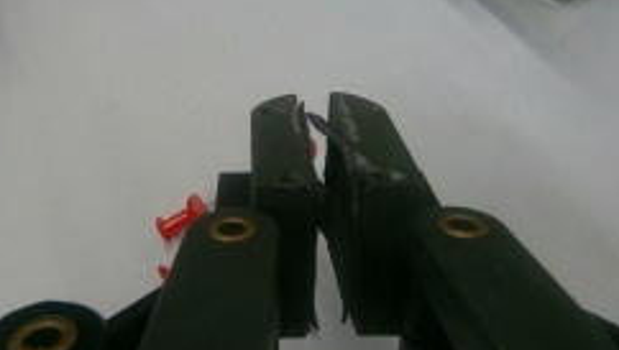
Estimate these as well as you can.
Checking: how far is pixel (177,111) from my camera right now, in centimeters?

roughly 16.7 cm

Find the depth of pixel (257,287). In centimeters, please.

roughly 6.4 cm

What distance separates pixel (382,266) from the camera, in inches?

roughly 3.2 in

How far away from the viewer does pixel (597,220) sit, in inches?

roughly 4.9 in

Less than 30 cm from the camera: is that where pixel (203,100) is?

yes

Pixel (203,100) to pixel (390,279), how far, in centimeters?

roughly 10.1 cm

